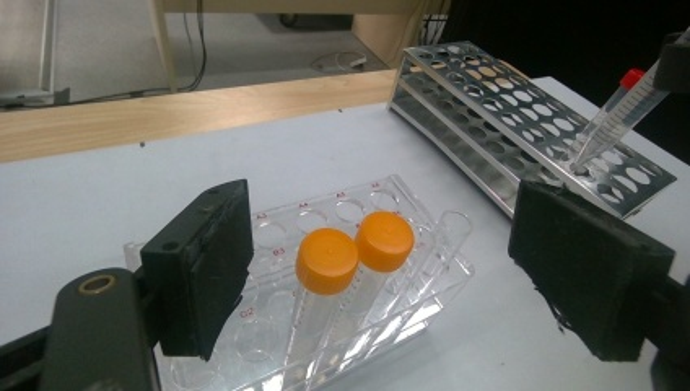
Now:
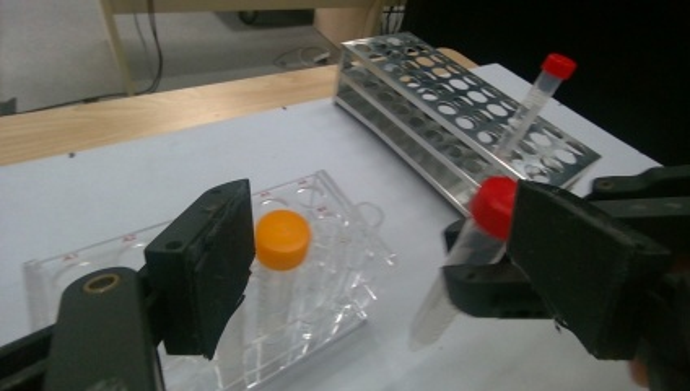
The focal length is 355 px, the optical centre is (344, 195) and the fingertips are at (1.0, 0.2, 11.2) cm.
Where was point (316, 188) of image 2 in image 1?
[388, 192]
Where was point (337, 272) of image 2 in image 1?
[413, 277]
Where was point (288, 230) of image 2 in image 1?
[392, 232]
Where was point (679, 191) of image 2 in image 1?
out of view
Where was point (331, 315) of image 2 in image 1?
[399, 320]
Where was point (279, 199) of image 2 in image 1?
[354, 201]
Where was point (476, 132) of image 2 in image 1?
[543, 146]
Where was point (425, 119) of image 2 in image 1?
[485, 129]
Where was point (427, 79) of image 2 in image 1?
[487, 89]
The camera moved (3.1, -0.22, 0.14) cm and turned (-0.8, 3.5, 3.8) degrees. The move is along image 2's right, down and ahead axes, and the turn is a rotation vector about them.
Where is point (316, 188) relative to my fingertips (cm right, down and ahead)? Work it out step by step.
Match in image 1: (388, 192)
Lens distortion: small
With the camera's turn undone = (388, 192) rotated by (0.8, -3.5, -3.8) degrees = (366, 185)
Parallax in x = 366 - 316 = 50 px
Pixels from centre = 366 - 344 = 22 px
Depth = (focal length × move right - pixels from centre × move ahead) / parallax = (355 × 3.1 - 22 × 0.14) / 50 = (1100.5 - 3.08) / 50 = 1097.42 / 50 = 21.9 cm
Right of the camera = (x - centre x) × depth / focal length = (316 - 344) × 21.9 / 355 = -1.7 cm
Down from the camera = (y - centre y) × depth / focal length = (188 - 195) × 21.9 / 355 = -0.4 cm
From the fingertips = (right, down, depth) - fingertips = (-1.7, -0.4, 21.9) - (1.0, 0.2, 11.2) = (-2.7, -0.6, 10.7) cm
Between the fingers? no
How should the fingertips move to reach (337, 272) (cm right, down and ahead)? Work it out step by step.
Match in image 1: (413, 277)
Lens distortion: small
With the camera's turn undone = (413, 277) rotated by (0.8, -3.5, -3.8) degrees = (396, 267)
Parallax in x = 396 - 337 = 59 px
Pixels from centre = 396 - 344 = 52 px
Depth = (focal length × move right - pixels from centre × move ahead) / parallax = (355 × 3.1 - 52 × 0.14) / 59 = (1100.5 - 7.28) / 59 = 1093.22 / 59 = 18.5 cm
Right of the camera = (x - centre x) × depth / focal length = (337 - 344) × 18.5 / 355 = -0.4 cm
Down from the camera = (y - centre y) × depth / focal length = (272 - 195) × 18.5 / 355 = 4.0 cm
From the fingertips = (right, down, depth) - fingertips = (-0.4, 4.0, 18.5) - (1.0, 0.2, 11.2) = (-1.4, 3.8, 7.3) cm
Between the fingers? no
